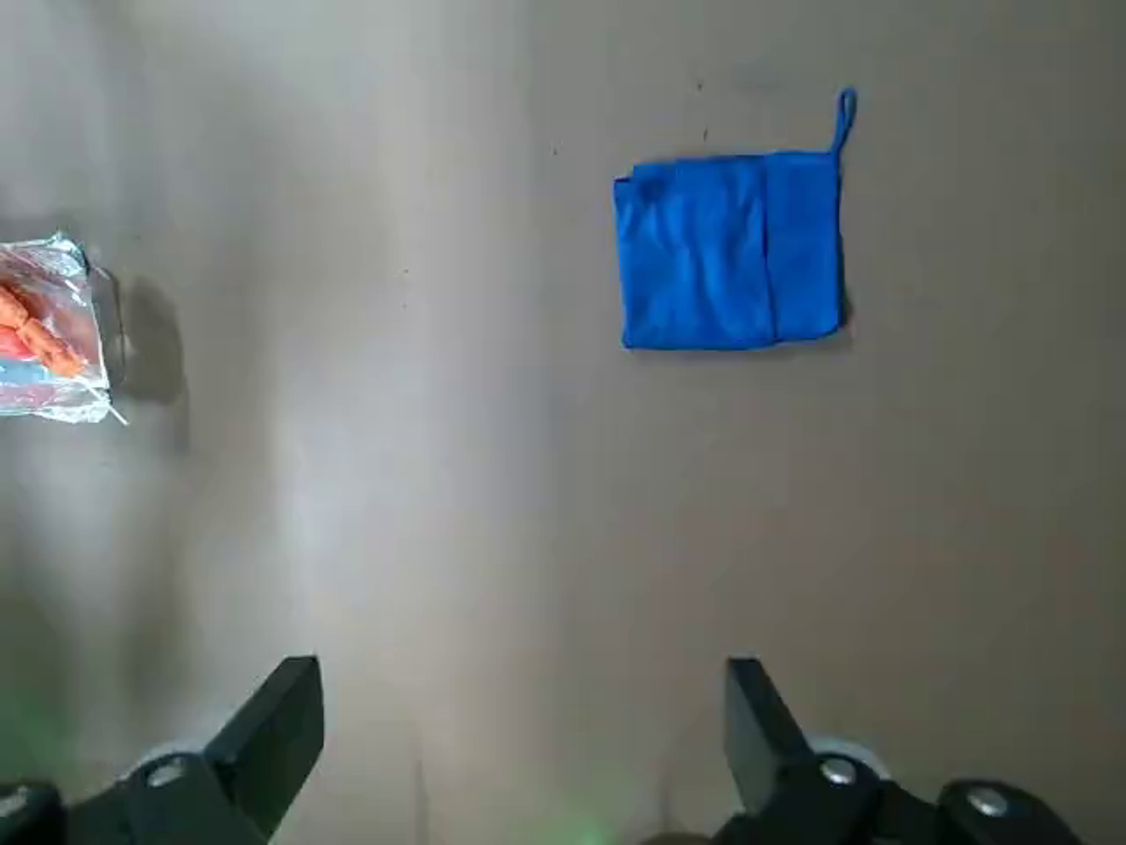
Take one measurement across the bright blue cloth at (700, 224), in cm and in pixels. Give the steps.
Actual size: about 16.9 cm
Edge pixels: (618, 230), (837, 216)
Size in pixels = sqrt((837 - 618)^2 + (230 - 216)^2) = 219 px
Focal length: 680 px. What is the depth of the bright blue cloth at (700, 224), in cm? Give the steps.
Depth = focal length * actual size / size in pixels = 680 * 16.9 / 219 = 52.5 cm
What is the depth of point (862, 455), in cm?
55.8
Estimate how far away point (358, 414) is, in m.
0.597
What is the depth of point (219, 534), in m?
0.633
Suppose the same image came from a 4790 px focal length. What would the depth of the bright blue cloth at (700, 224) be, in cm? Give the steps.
Depth = focal length * actual size / size in pixels = 4790 * 16.9 / 219 = 369.6 cm
